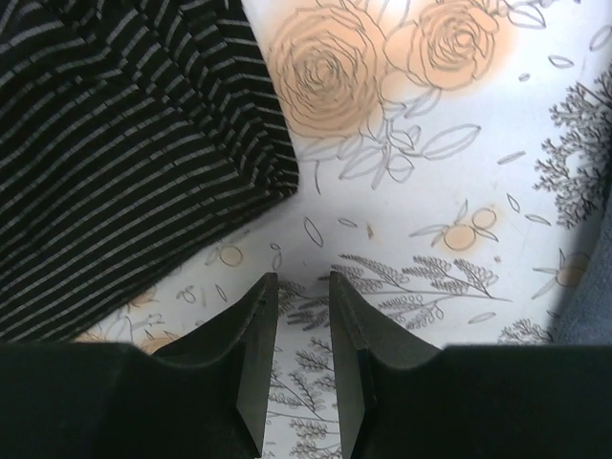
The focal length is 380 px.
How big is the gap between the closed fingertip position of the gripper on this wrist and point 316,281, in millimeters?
7

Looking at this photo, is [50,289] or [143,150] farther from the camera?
[50,289]

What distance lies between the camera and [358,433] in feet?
0.219

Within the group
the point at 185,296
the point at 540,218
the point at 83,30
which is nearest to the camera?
the point at 83,30

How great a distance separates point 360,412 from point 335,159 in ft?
0.300

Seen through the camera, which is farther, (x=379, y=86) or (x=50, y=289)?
(x=50, y=289)

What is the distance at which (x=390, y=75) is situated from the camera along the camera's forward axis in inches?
4.83

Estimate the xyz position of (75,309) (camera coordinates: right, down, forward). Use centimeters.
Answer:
(-9.9, 3.2, 15.9)

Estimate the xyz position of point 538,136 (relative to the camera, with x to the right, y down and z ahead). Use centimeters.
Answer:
(7.9, -3.3, 12.7)

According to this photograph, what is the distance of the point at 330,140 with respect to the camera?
0.432 feet

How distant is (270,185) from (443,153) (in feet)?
0.204

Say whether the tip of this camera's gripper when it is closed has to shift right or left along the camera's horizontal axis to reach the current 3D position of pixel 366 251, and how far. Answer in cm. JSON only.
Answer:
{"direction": "right", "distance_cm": 2.5}

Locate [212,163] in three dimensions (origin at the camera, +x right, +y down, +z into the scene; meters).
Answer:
(-0.033, -0.025, 0.132)

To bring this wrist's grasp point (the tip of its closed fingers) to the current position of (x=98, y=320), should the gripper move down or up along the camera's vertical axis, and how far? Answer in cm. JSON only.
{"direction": "down", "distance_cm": 2.0}

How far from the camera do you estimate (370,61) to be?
0.121 meters

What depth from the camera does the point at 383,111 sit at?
12.7 centimetres

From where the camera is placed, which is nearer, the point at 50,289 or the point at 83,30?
the point at 83,30

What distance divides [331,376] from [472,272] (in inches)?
3.06

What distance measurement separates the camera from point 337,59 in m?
0.122

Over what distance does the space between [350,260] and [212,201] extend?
5.7 centimetres

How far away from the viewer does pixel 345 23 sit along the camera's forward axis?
11.8 centimetres

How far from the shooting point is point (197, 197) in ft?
0.450

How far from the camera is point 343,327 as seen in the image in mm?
94

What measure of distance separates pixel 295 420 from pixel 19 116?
0.168 meters

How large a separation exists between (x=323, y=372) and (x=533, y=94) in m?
0.137

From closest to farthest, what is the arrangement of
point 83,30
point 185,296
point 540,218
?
point 83,30 < point 540,218 < point 185,296

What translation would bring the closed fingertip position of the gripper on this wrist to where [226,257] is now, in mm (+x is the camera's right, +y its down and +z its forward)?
(-31, -9, 3)
